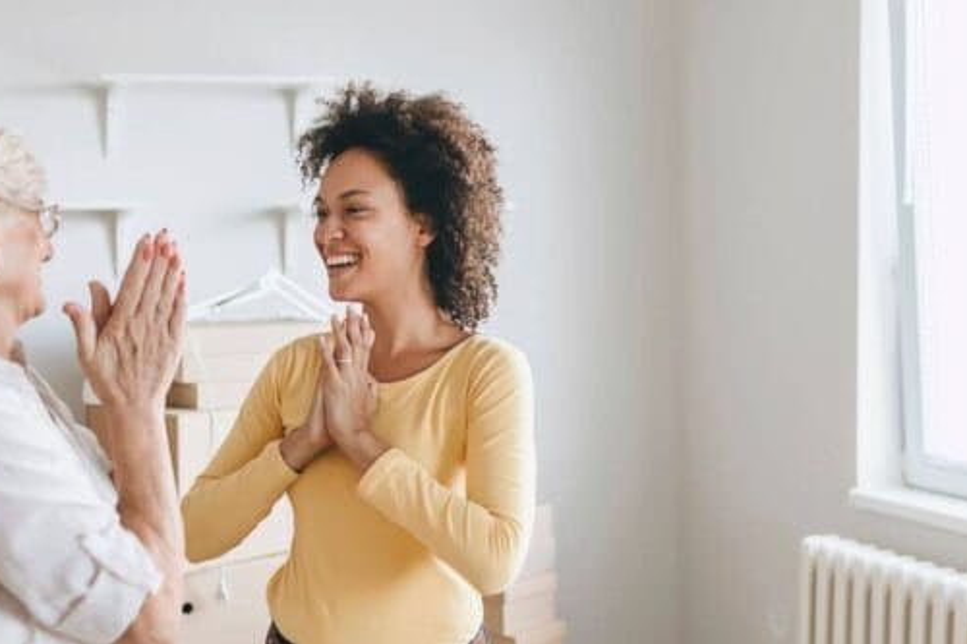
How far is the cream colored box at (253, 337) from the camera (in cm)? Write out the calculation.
Opposite edges: (185, 333), (324, 330)
Actual span: about 29.9 cm
Span in the image = sqrt((324 - 185)^2 + (333 - 330)^2) = 139 px
Focal length: about 1440 px
Depth = focal length * actual span / span in the image = 1440 * 29.9 / 139 = 309.8 cm
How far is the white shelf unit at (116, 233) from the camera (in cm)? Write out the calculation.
Opposite edges: (59, 210), (137, 210)
Actual span: about 18.3 cm
Span in the image = 137 - 59 = 78 px
Depth = focal length * actual span / span in the image = 1440 * 18.3 / 78 = 337.8 cm
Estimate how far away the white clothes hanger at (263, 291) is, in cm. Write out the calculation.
Opposite edges: (189, 307), (339, 311)
Actual span: about 34.8 cm
Span in the image = sqrt((339 - 189)^2 + (311 - 307)^2) = 150 px
Depth = focal length * actual span / span in the image = 1440 * 34.8 / 150 = 334.1 cm
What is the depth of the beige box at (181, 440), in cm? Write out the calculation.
Opposite edges: (85, 403), (195, 480)
Actual span: about 27.5 cm
Span in the image = sqrt((195 - 85)^2 + (480 - 403)^2) = 134 px
Depth = focal length * actual span / span in the image = 1440 * 27.5 / 134 = 295.5 cm
